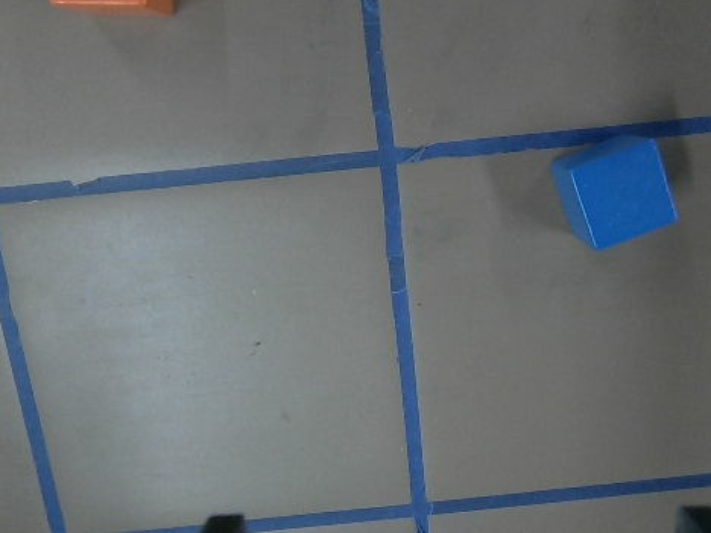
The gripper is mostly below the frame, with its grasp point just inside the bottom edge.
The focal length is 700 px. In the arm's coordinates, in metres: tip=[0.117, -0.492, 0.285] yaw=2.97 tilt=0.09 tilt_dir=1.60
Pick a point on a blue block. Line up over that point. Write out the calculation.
Blue block: at (611, 184)
Going straight down, the gripper lands at: (416, 284)
Gap right in the picture ≈ 0.105 m
Gap up in the picture ≈ 0.064 m
Picture right, in the arm's axes = (cos(yaw), sin(yaw)) = (cos(2.97), sin(2.97)) = (-0.985, 0.171)
Picture up, in the arm's axes = (-sin(yaw), cos(yaw)) = (-0.171, -0.985)
Move = gap right × picture right + gap up × picture up = 0.105 × (-0.985, 0.171) + 0.064 × (-0.171, -0.985) = (-0.114, -0.045) m
Target = tip + move = (0.117, -0.492) + (-0.114, -0.045) = (0.003, -0.537) m
Length of the move = √((-0.114)² + (-0.045)²) = 0.123 m
Lined up before the move (within 0.02 m)? 0.123 ≥ 0.02, so no
